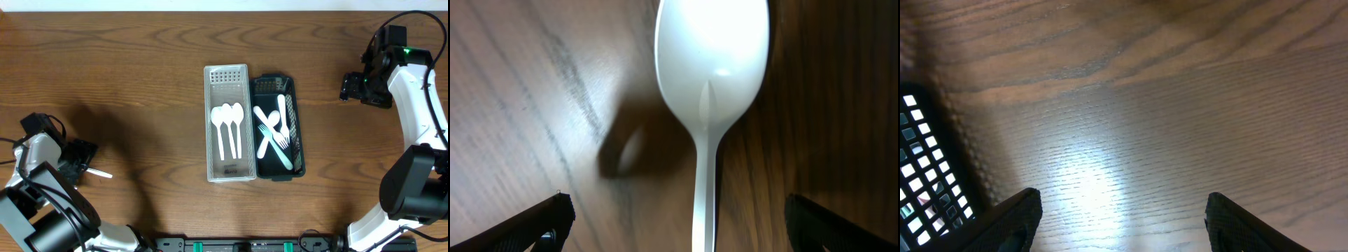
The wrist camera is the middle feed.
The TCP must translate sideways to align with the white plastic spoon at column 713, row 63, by 1.4 centimeters to the right.
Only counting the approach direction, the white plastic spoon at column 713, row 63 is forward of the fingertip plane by 1.4 centimeters.
